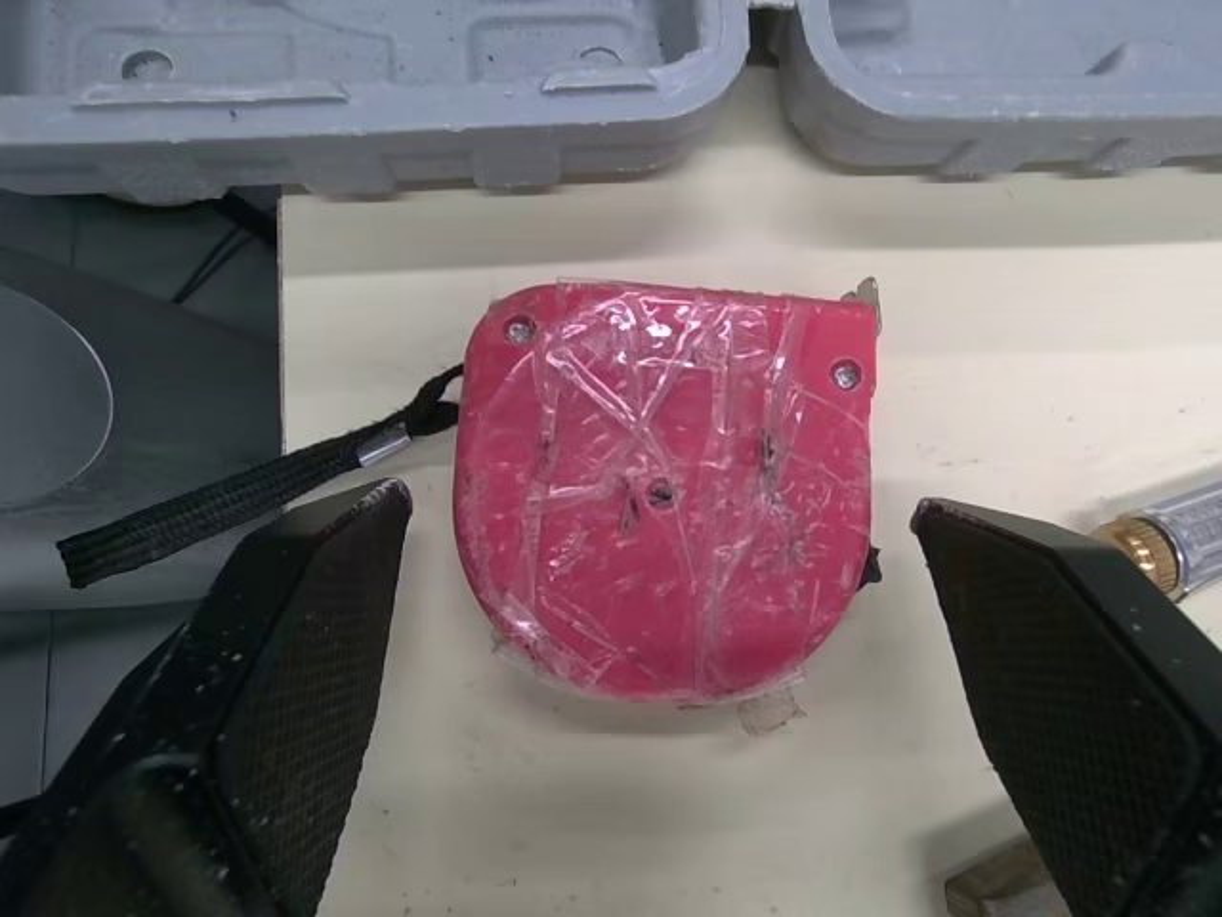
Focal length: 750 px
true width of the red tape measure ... 5.3 cm
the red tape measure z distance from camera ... 9.2 cm
